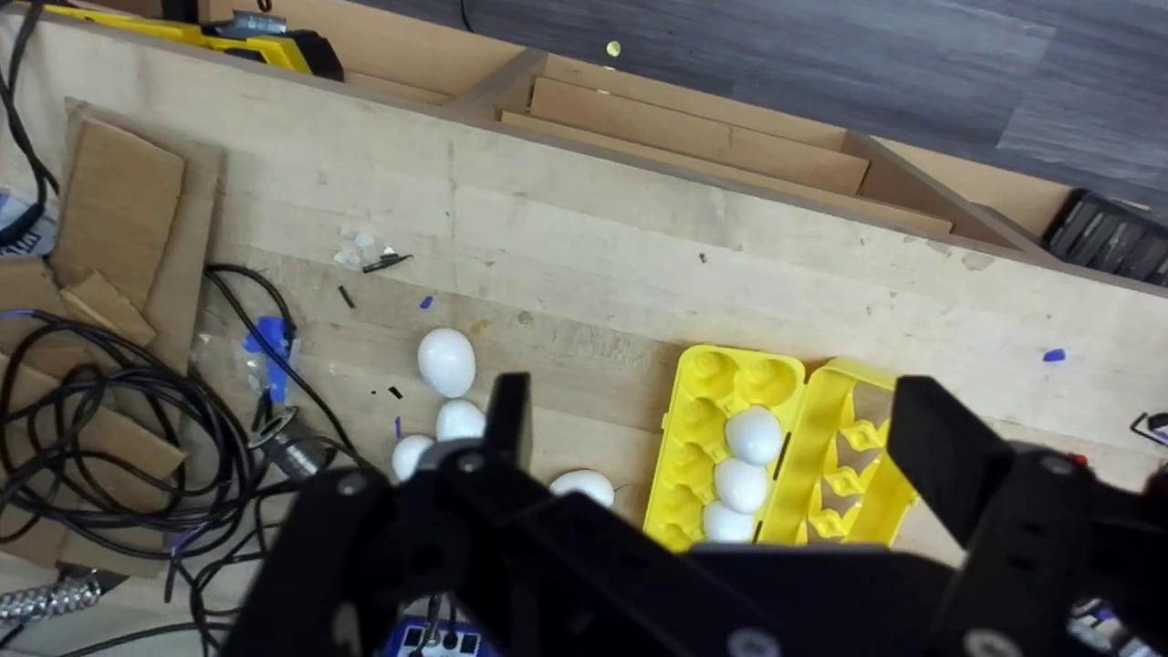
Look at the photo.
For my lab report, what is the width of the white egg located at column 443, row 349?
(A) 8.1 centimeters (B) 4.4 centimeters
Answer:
(B)
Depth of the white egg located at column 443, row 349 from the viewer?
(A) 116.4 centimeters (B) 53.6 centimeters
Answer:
(B)
